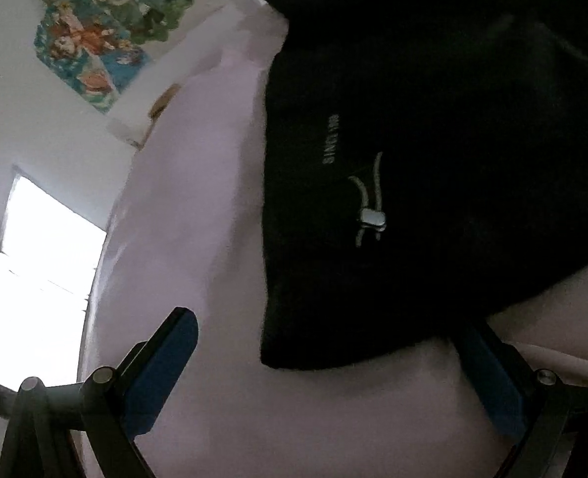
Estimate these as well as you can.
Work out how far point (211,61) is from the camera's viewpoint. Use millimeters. 423 mm
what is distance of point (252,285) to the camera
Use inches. 6.0 in
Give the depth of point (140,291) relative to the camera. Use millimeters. 209 mm
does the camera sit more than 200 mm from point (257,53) yes
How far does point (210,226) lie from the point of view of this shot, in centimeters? 19.9 cm
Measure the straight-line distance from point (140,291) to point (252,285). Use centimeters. 11.3 cm
